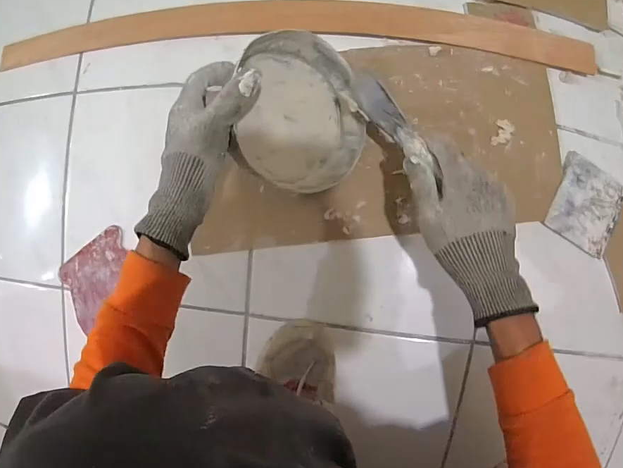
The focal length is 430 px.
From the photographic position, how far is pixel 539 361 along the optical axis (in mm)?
324

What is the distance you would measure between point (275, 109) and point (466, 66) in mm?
249

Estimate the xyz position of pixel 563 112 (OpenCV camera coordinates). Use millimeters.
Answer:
(332, -172, 492)

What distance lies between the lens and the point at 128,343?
0.329 metres

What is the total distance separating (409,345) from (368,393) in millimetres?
84

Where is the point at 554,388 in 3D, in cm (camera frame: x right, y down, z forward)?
(21.5, 12.8, 31.9)

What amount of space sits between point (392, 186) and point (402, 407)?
288 mm

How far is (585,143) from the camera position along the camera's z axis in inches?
19.35

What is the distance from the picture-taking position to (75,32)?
552 millimetres

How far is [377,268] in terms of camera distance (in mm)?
539

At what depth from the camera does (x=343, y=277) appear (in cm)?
54.2

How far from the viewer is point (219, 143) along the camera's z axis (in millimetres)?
360

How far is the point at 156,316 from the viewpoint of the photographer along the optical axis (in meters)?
0.355

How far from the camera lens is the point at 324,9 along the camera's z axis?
51.7 cm

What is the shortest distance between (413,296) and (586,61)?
416 millimetres

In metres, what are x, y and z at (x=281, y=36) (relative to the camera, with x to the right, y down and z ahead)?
(-0.031, -0.213, 0.430)

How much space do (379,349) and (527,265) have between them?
0.736 feet

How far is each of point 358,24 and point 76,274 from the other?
20.65 inches

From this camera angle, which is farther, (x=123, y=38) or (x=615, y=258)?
(x=123, y=38)
